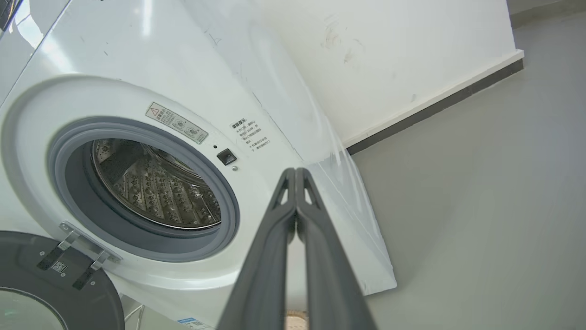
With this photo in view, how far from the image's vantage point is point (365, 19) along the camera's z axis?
2.423ft

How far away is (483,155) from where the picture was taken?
2.085ft

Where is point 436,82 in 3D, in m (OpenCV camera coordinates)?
(0.526, -0.304, 0.823)

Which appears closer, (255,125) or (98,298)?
(255,125)

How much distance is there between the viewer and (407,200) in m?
0.69

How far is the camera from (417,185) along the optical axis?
27.64 inches

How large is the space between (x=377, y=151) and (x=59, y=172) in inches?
36.83

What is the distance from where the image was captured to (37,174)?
387mm

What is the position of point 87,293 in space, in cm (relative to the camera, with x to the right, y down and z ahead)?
(-42.5, 26.7, 45.7)

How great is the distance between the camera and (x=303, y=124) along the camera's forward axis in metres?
0.43

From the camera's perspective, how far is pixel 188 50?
0.25 meters

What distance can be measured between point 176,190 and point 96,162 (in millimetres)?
344

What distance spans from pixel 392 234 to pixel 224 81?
59.2 centimetres

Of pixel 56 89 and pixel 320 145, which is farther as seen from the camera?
pixel 320 145

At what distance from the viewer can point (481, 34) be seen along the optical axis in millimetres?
728

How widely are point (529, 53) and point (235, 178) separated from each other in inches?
45.81

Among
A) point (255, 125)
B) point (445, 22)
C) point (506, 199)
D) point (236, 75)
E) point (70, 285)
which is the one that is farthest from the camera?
point (445, 22)

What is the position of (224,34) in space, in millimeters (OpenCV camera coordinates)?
(-85, -163, 282)

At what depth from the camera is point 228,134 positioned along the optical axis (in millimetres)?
302

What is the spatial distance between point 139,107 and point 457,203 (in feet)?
2.35

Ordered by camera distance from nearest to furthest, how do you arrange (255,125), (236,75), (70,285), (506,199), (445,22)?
(236,75) < (255,125) < (70,285) < (506,199) < (445,22)

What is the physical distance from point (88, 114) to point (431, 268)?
706mm

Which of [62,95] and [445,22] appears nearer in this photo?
[62,95]
